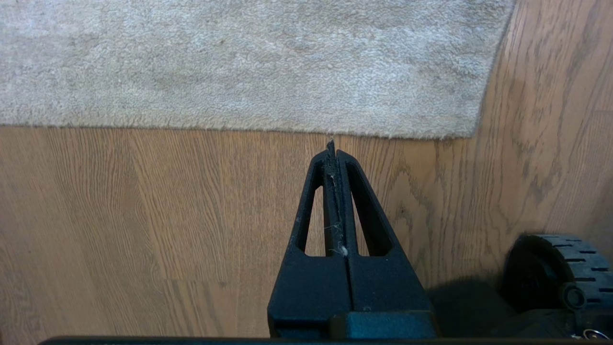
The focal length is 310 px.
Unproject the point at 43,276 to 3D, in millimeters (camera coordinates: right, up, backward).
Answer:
(-497, -185, -576)

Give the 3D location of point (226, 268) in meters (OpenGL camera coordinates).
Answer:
(-0.141, -0.156, -0.538)

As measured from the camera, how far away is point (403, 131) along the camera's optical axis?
39.8 centimetres

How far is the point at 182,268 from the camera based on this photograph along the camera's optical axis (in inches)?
21.38

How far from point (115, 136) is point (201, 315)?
36.4 centimetres

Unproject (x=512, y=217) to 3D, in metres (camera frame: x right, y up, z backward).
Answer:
(0.321, -0.061, -0.477)

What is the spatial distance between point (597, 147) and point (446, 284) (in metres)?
0.302

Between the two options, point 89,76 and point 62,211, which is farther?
point 62,211

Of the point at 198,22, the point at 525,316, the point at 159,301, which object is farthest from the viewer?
the point at 159,301

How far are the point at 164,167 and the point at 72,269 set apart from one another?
1.005ft

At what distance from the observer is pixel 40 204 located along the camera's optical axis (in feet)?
1.665

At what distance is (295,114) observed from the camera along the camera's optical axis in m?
0.411

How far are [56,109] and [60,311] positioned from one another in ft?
1.421

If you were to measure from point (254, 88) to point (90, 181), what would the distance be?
308 millimetres

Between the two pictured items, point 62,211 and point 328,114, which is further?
point 62,211

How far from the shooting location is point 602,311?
1.073 feet

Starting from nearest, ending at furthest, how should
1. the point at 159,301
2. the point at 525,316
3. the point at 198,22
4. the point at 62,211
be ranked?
the point at 525,316 → the point at 198,22 → the point at 62,211 → the point at 159,301

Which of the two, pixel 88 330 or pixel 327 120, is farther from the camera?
pixel 88 330

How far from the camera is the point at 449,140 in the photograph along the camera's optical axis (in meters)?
0.432

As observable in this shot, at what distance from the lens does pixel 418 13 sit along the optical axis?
0.354 meters

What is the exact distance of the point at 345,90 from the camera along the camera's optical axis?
393 mm

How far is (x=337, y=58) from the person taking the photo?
380mm

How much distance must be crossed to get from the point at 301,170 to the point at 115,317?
49.6cm
